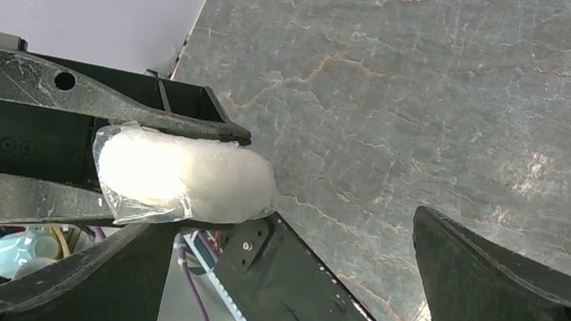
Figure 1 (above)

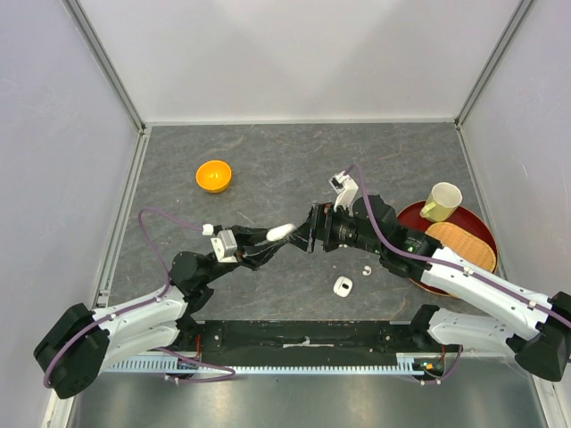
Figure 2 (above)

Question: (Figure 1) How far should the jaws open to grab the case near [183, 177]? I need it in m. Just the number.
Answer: 0.025

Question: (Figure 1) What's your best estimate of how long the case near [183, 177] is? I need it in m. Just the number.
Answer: 0.060

